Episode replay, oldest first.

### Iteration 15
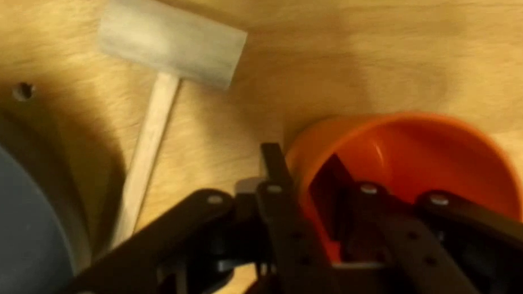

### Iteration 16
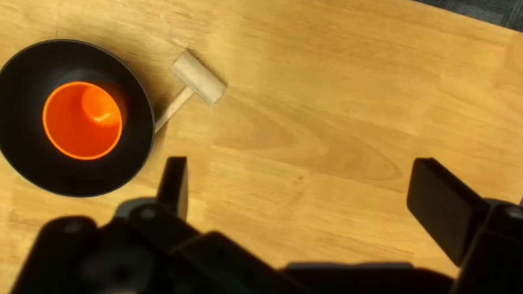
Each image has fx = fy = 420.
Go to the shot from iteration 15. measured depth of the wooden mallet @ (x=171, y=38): 18 cm
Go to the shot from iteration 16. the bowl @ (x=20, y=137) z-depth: 46 cm
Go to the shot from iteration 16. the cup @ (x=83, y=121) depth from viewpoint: 47 cm
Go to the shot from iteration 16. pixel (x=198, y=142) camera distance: 50 cm
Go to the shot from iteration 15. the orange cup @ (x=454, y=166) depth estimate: 18 cm
